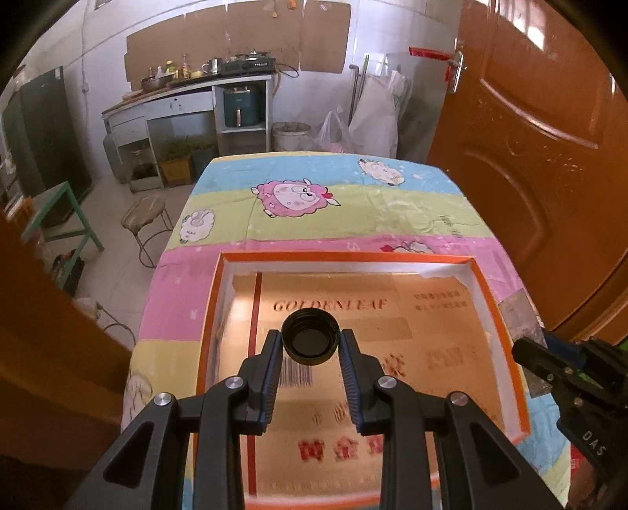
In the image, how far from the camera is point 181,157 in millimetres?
1383

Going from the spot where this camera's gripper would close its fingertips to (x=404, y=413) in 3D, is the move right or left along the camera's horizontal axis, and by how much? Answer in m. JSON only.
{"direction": "right", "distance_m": 0.029}

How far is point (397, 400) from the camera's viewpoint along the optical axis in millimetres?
69

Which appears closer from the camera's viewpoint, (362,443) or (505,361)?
(362,443)

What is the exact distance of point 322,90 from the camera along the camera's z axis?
1.431 meters

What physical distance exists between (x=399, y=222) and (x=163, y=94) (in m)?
1.546

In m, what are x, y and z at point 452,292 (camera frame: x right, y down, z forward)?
(0.170, 0.021, 0.256)

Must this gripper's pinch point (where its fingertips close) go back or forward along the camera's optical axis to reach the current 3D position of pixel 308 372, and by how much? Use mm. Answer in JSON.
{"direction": "forward", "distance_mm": 62}

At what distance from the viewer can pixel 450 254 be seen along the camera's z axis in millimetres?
304

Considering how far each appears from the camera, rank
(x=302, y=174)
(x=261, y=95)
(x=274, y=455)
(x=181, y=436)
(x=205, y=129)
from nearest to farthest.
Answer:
(x=181, y=436), (x=274, y=455), (x=302, y=174), (x=261, y=95), (x=205, y=129)

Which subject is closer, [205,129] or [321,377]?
[321,377]

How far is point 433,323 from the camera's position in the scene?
228mm

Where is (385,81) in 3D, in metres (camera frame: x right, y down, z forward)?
(0.403, -1.056, 0.960)

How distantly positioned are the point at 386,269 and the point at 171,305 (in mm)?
239

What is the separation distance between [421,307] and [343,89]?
1.881 meters

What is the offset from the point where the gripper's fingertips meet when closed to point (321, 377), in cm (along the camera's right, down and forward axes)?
(0.8, 5.2, 6.0)

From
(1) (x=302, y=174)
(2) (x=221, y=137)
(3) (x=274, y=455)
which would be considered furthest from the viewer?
(2) (x=221, y=137)

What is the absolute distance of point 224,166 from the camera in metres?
0.423

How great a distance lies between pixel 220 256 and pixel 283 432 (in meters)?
0.173

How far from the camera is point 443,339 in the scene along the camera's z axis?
217mm

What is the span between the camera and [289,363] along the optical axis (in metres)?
0.196

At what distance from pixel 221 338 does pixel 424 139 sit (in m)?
1.475

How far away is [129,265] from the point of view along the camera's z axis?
3.478 feet

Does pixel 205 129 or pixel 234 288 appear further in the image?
pixel 205 129

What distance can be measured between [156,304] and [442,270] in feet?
1.100

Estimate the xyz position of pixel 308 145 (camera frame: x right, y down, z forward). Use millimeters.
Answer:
(-22, -857, 1438)

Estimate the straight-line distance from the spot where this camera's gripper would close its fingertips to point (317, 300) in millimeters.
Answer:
110
